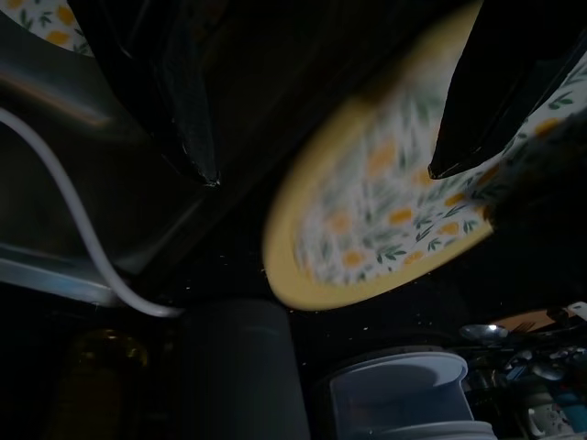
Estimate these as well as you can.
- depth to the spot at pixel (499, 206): 0.210 meters.
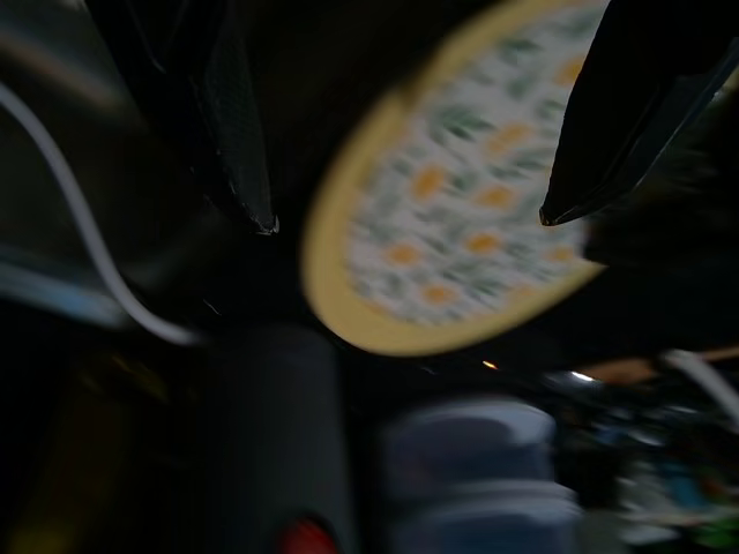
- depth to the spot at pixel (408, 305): 0.265 meters.
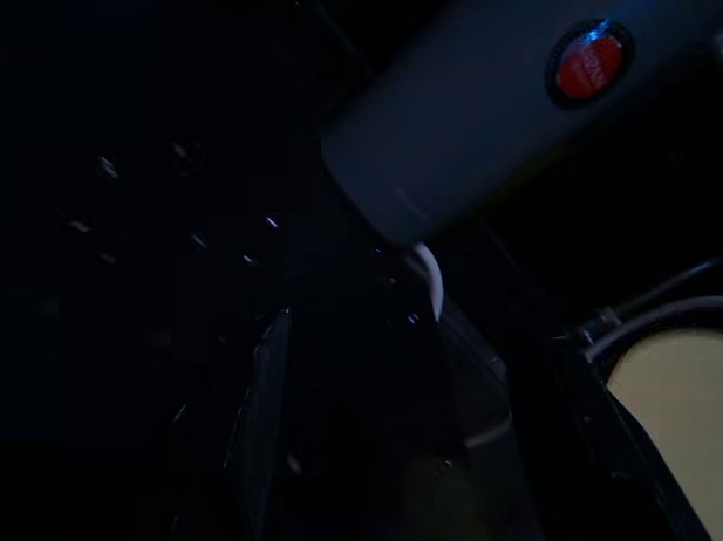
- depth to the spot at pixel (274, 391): 0.088 meters.
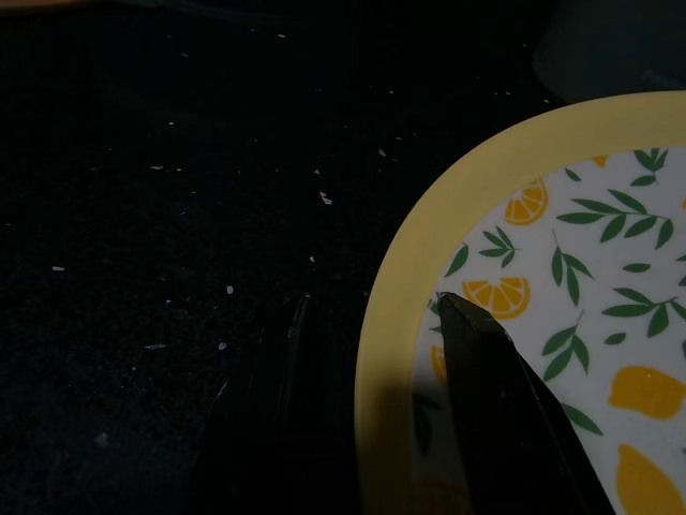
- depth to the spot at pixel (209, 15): 0.206 meters.
